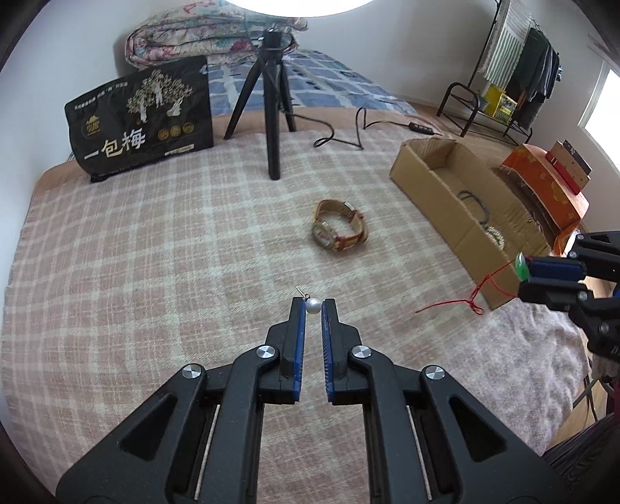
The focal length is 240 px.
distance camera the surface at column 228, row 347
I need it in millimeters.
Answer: The surface at column 228, row 347 sits about 176 millimeters away.
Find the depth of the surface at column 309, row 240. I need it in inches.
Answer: It's 9.9 inches away.
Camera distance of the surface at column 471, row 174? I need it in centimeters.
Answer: 34.8 centimeters.
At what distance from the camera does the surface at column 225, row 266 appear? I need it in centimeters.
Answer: About 21.8 centimeters from the camera.
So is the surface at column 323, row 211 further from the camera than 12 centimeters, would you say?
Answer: Yes
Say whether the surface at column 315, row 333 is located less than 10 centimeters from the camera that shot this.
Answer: No
